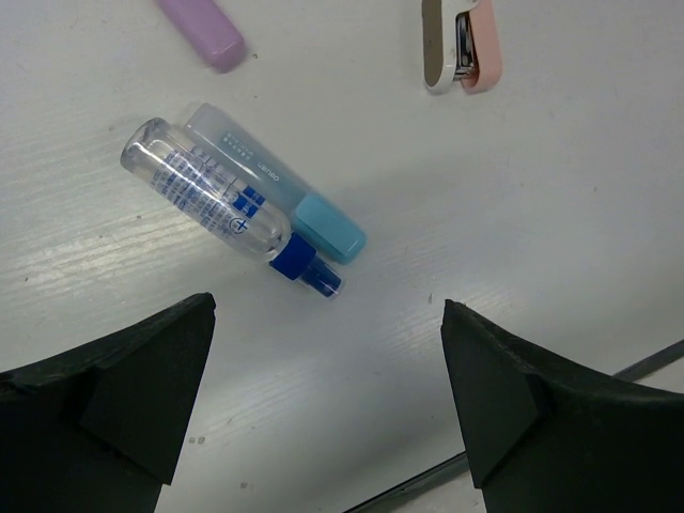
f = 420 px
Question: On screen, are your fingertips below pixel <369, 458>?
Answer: no

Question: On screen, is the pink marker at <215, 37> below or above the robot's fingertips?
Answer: above

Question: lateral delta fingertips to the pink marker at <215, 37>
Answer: 0.061 m to the left

